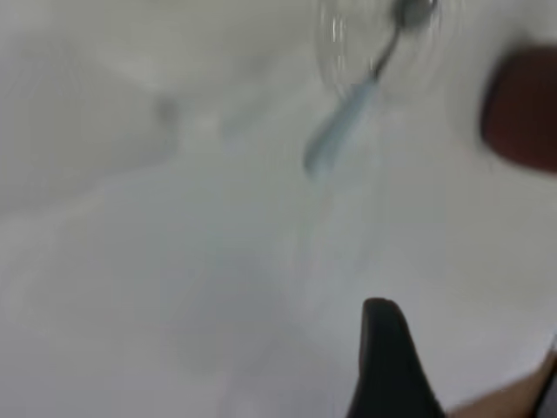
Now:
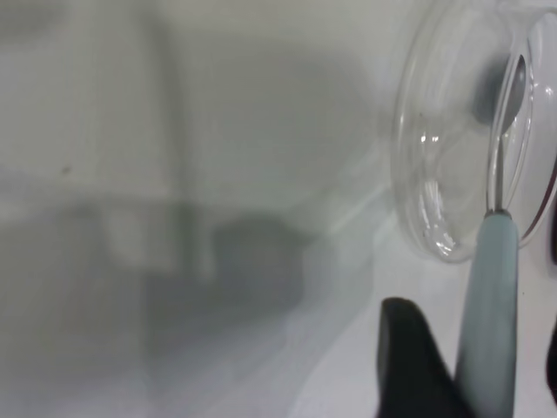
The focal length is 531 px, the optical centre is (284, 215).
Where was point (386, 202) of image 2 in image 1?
[315, 70]
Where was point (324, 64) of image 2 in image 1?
out of view
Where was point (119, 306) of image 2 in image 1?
[143, 96]
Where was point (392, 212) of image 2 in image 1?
[320, 78]
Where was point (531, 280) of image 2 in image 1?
[453, 157]
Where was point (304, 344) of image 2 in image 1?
[252, 150]
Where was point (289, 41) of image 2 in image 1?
out of view
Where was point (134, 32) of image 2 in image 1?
out of view
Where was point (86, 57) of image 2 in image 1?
out of view
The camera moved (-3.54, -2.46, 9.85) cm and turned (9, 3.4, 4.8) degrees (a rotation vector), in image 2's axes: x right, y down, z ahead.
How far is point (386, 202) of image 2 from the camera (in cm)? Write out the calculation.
Same point in image 1: (315, 70)
Lens distortion: small
With the camera's turn undone = (315, 70) rotated by (-9, -3.4, -4.8) degrees = (275, 156)
Parallax in x = 275 - 386 = -111 px
Pixels from centre = 275 - 284 = -9 px
Depth = (focal length * move right - pixels from centre * move ahead) / parallax = (531 * (-3.54) - (-9) * 9.85) / (-111) = (-1879.74 - (-88.65)) / (-111) = -1791.09 / (-111) = 16.1 cm
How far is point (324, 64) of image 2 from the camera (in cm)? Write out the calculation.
Same point in image 1: out of view, so can't triangulate
Estimated depth: about 12.6 cm
